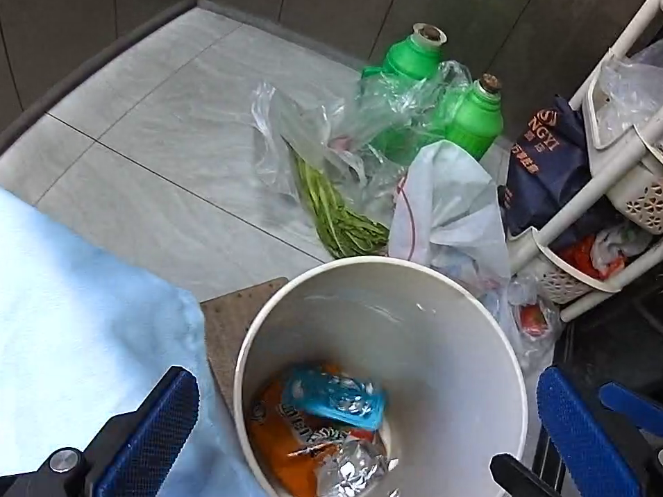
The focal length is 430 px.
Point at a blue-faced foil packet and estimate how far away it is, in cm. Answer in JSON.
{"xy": [337, 400], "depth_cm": 40.6}
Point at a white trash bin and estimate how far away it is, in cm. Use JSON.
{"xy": [452, 303], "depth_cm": 31.0}
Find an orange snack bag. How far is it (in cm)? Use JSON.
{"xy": [282, 449], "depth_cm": 38.4}
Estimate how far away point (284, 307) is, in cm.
27.1
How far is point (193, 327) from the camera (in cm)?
16.9
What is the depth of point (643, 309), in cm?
69.0
